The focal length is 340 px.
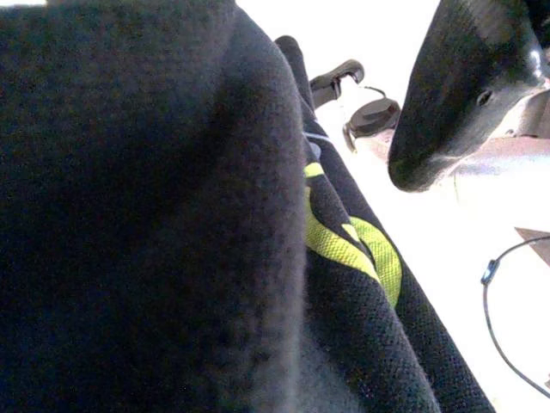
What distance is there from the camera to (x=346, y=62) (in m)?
0.701

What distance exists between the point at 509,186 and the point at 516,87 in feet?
0.811

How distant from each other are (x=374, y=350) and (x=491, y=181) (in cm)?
26.8

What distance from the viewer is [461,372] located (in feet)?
0.262

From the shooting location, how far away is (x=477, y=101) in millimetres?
80

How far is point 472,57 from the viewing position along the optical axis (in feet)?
0.229

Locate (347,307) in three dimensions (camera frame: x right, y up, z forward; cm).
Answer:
(1.6, -2.1, 7.4)

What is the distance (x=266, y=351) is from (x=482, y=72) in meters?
0.072

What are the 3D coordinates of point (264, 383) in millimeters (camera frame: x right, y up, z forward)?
(-2, -33, 64)

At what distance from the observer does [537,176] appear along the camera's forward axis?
0.257 metres

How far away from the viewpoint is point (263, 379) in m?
0.064

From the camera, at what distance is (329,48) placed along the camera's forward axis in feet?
2.477

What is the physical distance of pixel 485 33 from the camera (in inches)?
2.56

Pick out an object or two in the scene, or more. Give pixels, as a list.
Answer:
- garment (154, 223)
